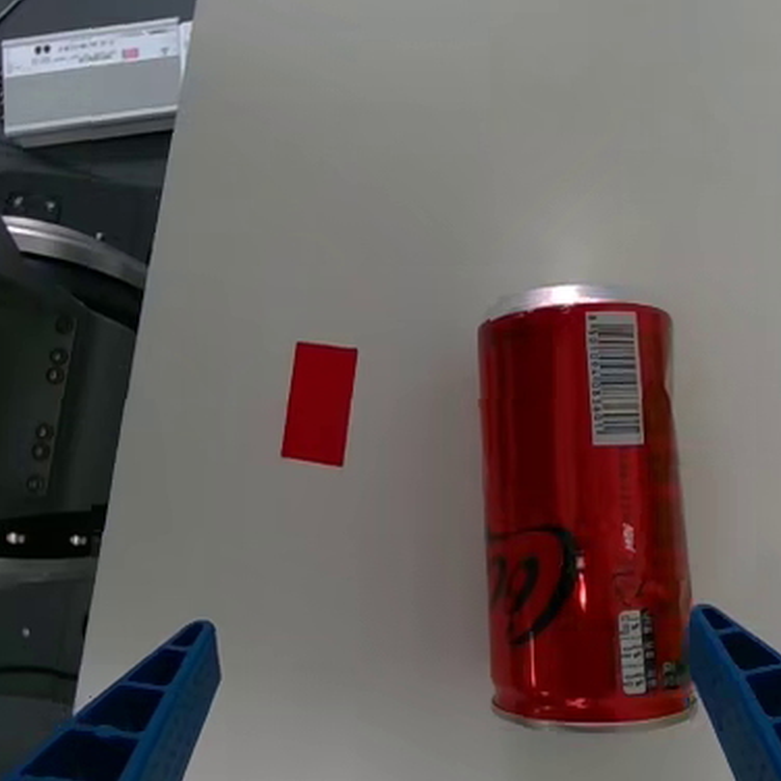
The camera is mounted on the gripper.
Query: How wide should I open the fingers to get around the red can in millimetres? Roughly is fine.
Result: Probably around 47mm.
Query: Measure longest side of the red can. Measure in millimetres. Roughly is fine.
Result: Estimated 103mm.
